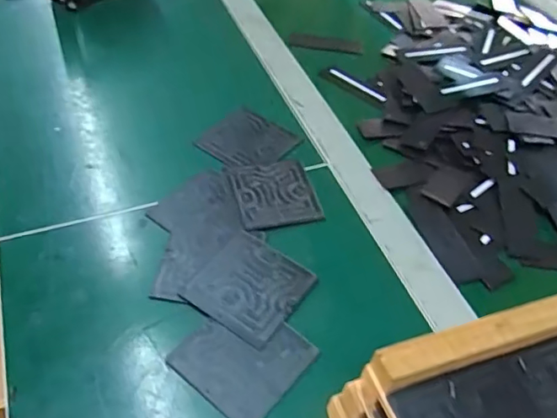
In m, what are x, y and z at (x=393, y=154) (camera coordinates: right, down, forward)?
(0.119, -0.056, 0.538)

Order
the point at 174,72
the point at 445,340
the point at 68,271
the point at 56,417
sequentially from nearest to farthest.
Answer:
1. the point at 445,340
2. the point at 56,417
3. the point at 68,271
4. the point at 174,72

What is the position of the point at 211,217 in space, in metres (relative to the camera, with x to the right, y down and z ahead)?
(-0.058, 0.008, 0.453)

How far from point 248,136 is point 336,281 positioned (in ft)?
0.620

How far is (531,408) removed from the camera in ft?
0.919

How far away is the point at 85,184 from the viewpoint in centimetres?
47.1

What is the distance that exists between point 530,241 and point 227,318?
28.2 centimetres

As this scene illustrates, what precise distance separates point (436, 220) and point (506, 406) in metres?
0.222

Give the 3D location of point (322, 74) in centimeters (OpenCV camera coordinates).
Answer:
(5.2, -15.8, 62.0)

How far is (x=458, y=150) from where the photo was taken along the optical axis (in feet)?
1.747

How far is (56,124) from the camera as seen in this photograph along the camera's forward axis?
0.524 meters

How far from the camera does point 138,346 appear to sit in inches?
14.47

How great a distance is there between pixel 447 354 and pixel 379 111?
355mm

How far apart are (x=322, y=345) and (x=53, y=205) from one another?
263 millimetres

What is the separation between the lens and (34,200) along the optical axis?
1.509ft

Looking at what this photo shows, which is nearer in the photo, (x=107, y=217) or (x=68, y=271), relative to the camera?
(x=68, y=271)

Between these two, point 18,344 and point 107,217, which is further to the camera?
point 107,217

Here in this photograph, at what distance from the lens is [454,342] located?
29.1 centimetres

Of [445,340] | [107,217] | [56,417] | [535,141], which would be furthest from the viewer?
[535,141]

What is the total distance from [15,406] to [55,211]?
170 mm

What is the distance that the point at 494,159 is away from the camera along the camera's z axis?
52.4 cm

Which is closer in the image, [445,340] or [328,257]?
[445,340]

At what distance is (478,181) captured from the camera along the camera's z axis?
51.1 centimetres
